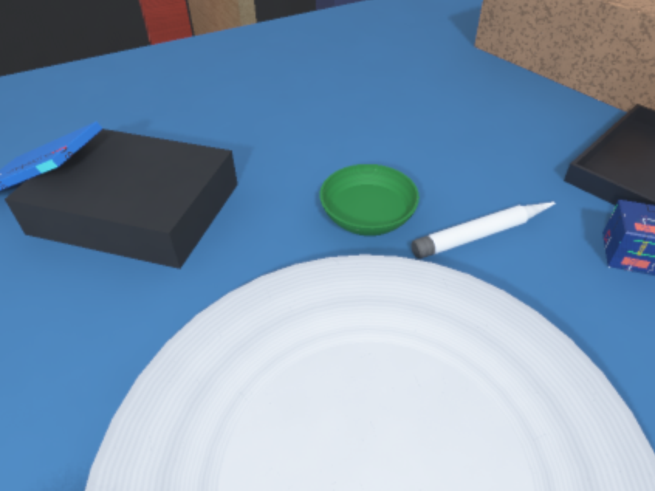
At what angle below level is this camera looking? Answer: 46 degrees.
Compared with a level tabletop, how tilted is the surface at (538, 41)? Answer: 90 degrees.
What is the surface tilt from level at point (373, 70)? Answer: 0 degrees.
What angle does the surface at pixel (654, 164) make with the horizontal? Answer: 0 degrees.
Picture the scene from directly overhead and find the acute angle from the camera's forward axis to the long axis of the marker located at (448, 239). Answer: 68 degrees.
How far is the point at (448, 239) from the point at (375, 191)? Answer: 3 inches.
